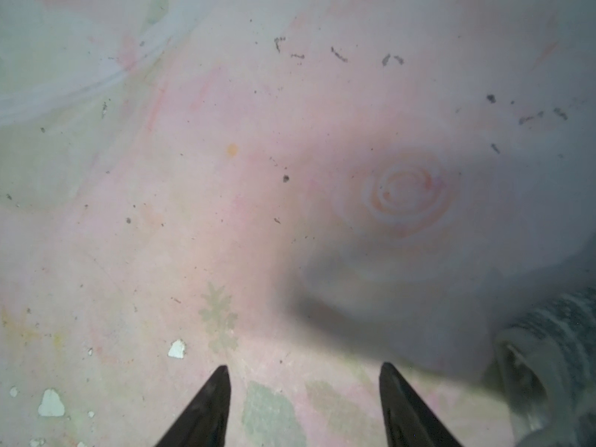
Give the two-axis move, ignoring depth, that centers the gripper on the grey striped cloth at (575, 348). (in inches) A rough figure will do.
Translate 4 inches to the right and 0 inches up.
